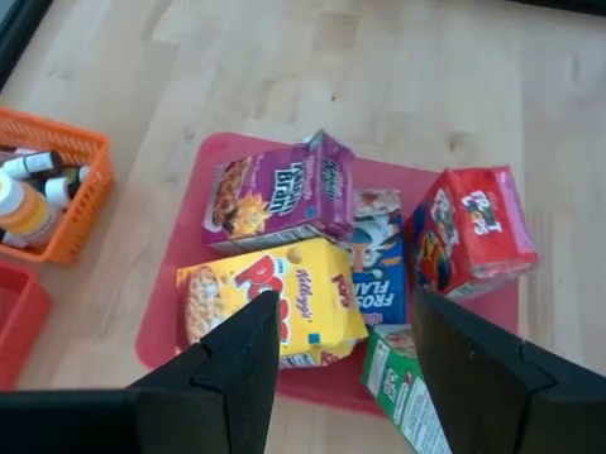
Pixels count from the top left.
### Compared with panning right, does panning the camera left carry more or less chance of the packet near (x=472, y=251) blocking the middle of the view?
Less

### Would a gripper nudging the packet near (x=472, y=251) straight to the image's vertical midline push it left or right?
Left

